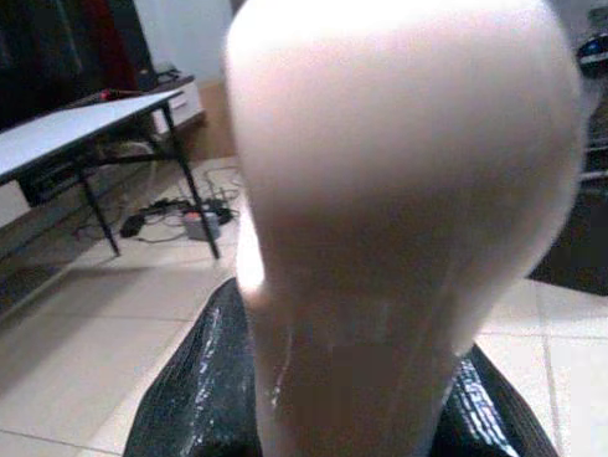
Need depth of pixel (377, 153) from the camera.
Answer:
Approximately 4.6 centimetres.
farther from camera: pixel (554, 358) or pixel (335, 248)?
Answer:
Pixel (554, 358), I'd say.
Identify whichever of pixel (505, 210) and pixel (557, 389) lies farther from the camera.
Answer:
Pixel (557, 389), it's more distant.
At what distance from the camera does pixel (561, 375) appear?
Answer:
It's roughly 104.3 centimetres from the lens.
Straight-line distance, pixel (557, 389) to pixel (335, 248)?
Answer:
It's about 112.9 centimetres.
